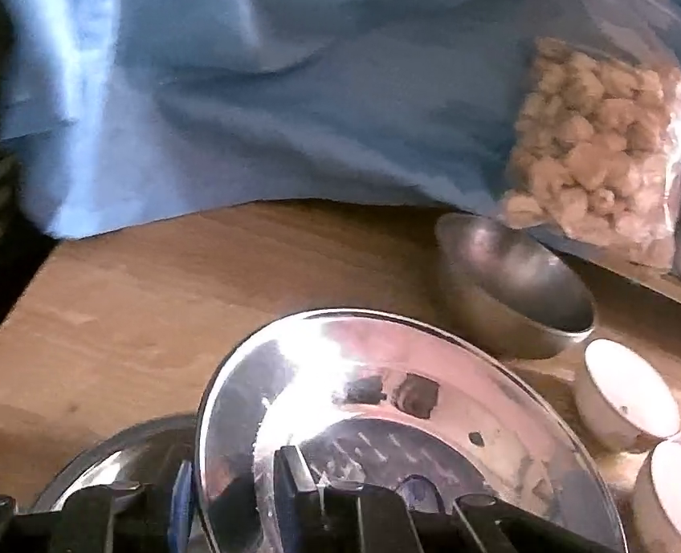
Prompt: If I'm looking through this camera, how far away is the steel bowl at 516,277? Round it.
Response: Its depth is about 41 cm.

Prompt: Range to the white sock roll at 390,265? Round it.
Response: I don't see a white sock roll.

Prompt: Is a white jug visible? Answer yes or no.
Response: no

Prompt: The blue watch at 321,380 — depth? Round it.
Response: I don't see a blue watch.

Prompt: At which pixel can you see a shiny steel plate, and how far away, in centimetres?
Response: 405,429, 19 cm

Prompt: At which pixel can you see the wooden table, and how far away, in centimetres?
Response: 132,309, 30 cm

